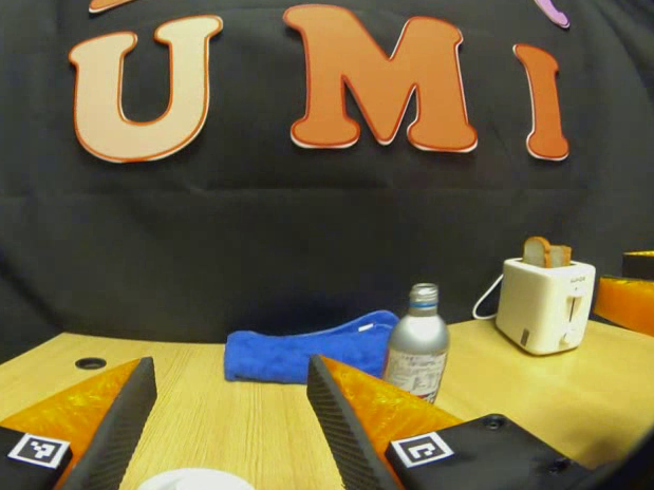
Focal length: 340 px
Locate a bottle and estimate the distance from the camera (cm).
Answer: x=416, y=358, 28.6 cm
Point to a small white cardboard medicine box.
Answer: no small white cardboard medicine box in view
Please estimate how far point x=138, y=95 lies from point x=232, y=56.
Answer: 19.7 cm
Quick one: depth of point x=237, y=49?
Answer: 50.1 cm
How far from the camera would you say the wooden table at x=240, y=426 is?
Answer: 34.9 cm
